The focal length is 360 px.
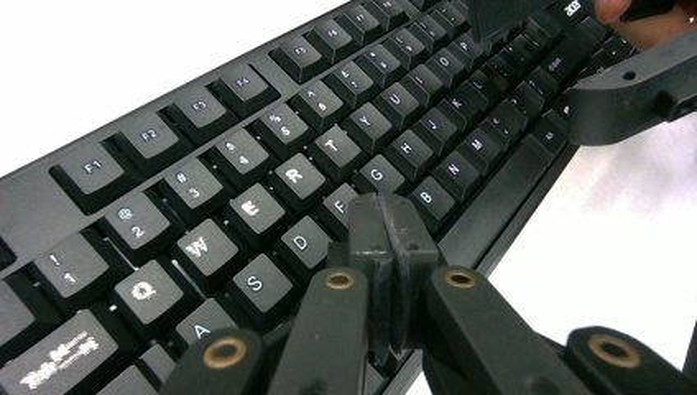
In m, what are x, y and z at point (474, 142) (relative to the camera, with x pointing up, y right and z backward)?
(0.023, 0.053, -0.148)

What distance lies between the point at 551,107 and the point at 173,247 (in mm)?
177

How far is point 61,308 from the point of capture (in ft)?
0.298

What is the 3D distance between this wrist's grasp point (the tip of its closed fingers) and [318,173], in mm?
27

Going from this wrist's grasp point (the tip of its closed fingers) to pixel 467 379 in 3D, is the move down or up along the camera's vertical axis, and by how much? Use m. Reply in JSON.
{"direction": "down", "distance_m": 0.020}

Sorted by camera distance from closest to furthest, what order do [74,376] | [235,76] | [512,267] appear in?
[74,376] < [235,76] < [512,267]

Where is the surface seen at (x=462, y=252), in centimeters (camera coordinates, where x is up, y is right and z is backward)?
(-2.0, 4.2, -12.9)

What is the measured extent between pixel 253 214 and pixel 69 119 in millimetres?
84

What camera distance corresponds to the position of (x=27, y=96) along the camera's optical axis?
0.130 meters

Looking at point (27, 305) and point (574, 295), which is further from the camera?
point (574, 295)

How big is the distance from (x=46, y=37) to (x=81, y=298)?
0.116 m

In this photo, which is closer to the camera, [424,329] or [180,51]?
[424,329]

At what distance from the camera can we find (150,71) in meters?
0.148

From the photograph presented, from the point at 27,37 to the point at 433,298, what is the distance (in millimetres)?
180

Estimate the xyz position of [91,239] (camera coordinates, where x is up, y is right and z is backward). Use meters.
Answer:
(-0.012, -0.070, -0.097)

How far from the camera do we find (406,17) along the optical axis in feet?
0.566

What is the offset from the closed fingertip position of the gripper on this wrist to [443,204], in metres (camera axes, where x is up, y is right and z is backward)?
(0.004, 0.025, -0.019)

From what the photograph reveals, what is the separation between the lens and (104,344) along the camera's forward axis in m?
0.088

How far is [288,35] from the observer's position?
0.485 feet

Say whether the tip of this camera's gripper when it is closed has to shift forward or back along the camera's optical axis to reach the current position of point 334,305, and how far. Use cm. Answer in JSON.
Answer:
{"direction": "back", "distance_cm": 5.1}

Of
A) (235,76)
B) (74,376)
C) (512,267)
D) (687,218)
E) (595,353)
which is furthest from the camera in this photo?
(687,218)

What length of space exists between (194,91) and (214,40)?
5.6 centimetres

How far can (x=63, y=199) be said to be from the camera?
0.333ft

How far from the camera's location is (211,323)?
0.096 metres

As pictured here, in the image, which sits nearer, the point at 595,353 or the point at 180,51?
the point at 595,353

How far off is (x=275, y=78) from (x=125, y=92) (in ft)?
0.200

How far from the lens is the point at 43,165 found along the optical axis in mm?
104
